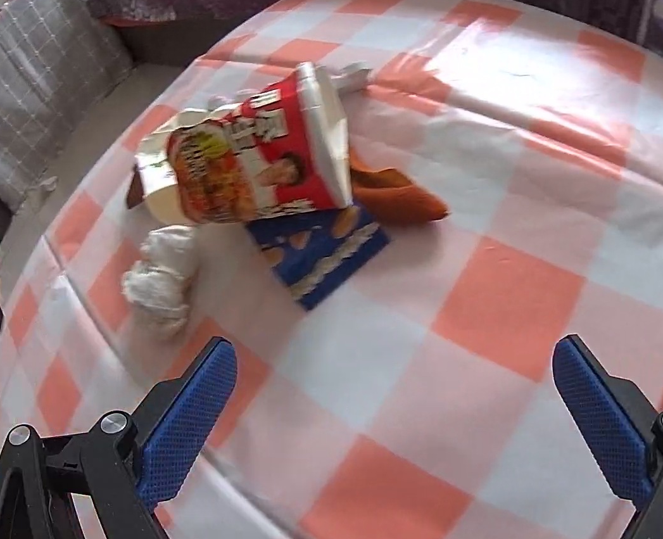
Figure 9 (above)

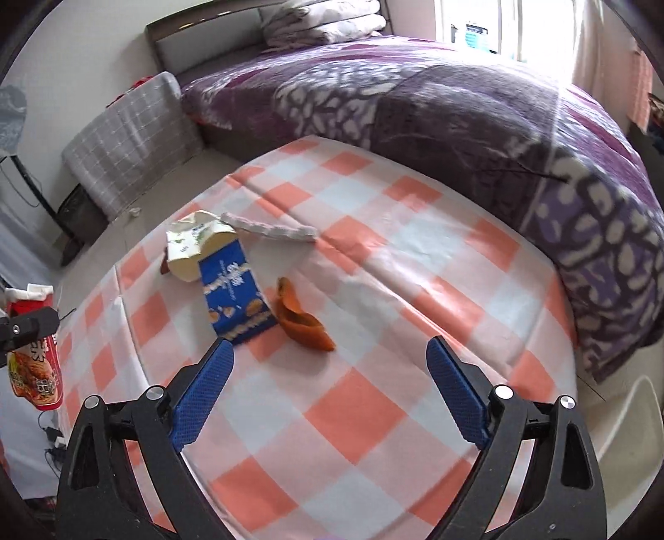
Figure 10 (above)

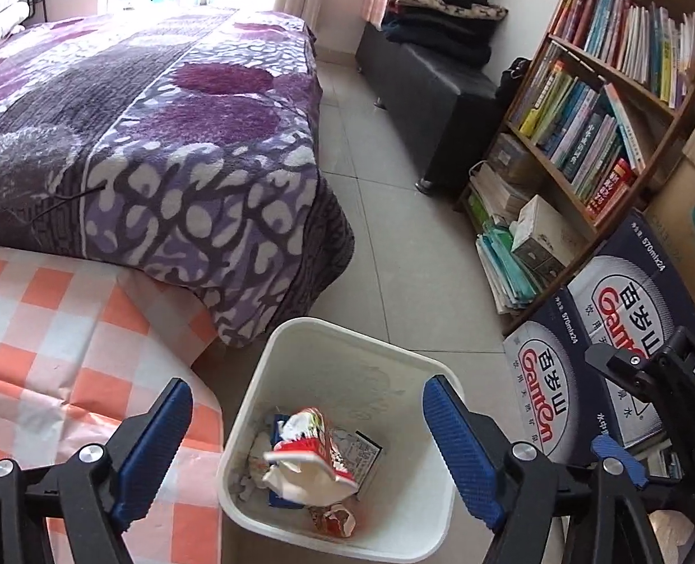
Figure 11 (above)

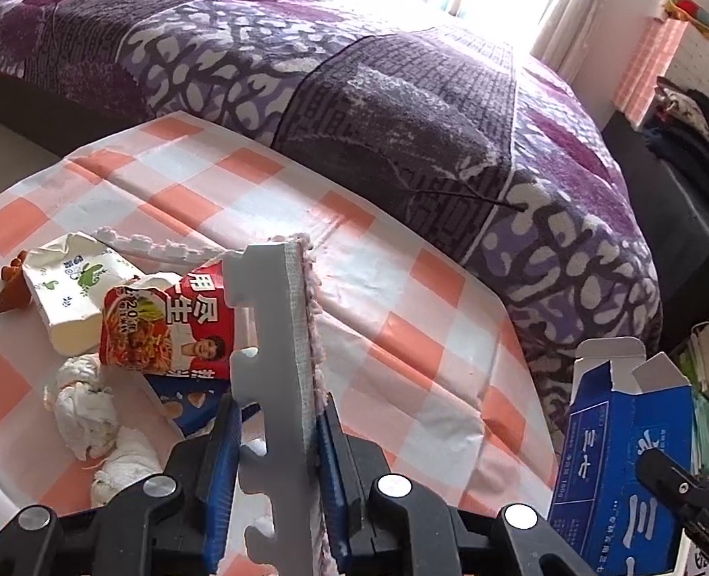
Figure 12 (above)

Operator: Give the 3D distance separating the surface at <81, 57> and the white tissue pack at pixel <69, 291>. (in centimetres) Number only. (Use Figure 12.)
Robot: 50.0
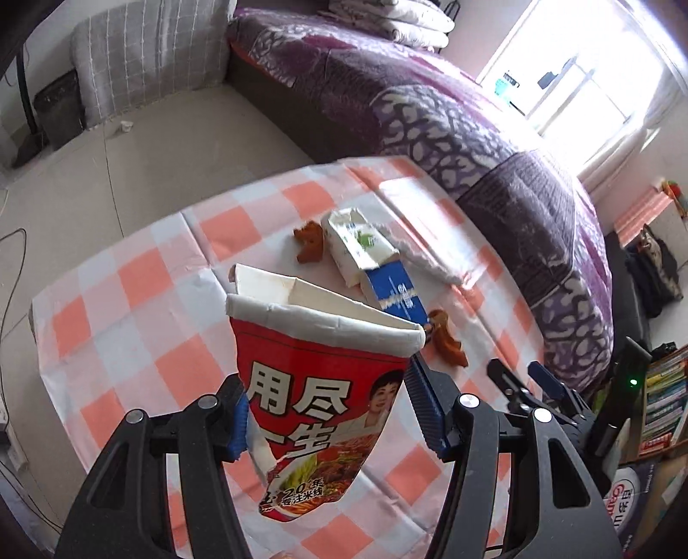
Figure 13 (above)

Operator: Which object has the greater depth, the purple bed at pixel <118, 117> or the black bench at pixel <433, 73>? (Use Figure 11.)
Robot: black bench
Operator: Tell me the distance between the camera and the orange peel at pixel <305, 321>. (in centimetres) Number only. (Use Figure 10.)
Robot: 20.0
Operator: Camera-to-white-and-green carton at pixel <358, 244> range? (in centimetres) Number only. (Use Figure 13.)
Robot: 29.0
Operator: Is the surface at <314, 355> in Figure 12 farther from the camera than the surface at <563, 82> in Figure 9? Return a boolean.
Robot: False
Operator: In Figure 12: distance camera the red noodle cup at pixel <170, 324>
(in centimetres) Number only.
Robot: 20.9
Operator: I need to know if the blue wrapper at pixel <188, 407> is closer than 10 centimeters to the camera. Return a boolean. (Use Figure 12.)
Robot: False
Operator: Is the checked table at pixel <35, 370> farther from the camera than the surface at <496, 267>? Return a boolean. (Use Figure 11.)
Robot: False
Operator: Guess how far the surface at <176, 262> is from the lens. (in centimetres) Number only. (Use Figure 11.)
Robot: 36.3
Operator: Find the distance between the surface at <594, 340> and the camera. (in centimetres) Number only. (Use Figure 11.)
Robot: 54.0
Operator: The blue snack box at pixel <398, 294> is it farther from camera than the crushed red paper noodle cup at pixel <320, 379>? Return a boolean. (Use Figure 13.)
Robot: True
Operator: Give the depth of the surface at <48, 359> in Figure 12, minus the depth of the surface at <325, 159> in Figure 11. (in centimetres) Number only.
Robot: -86.1
